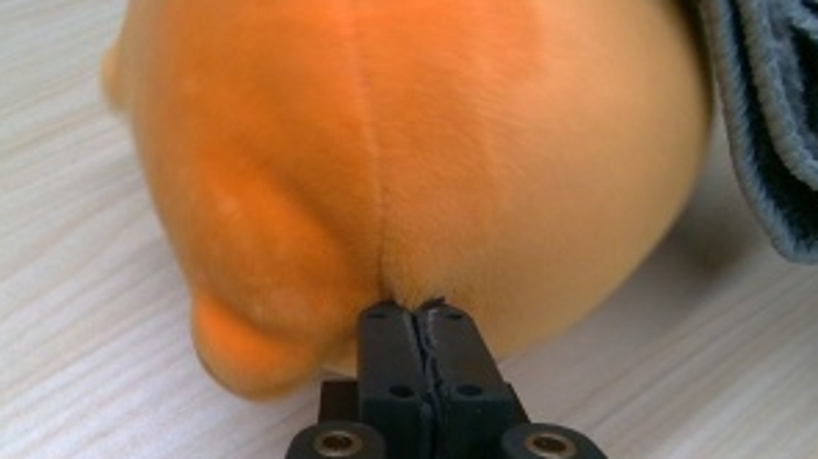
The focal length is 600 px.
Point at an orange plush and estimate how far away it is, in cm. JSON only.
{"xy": [413, 147], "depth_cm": 11.0}
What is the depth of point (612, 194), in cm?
12.1
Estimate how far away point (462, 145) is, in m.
0.110
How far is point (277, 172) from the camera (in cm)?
9.5
